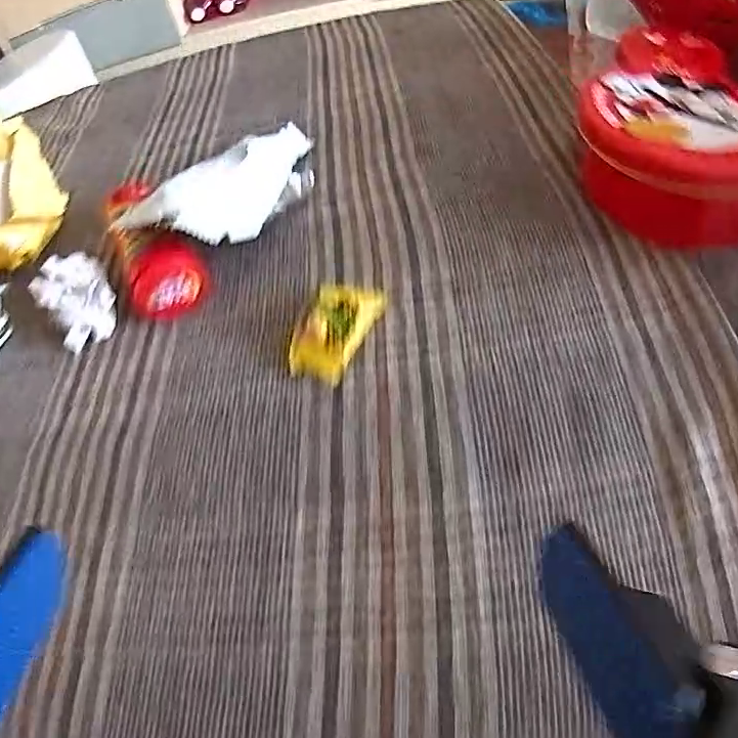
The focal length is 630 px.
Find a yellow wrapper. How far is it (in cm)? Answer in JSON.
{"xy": [334, 330], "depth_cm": 24.3}
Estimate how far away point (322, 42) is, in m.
0.452
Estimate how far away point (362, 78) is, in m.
0.393
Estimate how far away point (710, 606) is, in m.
0.146
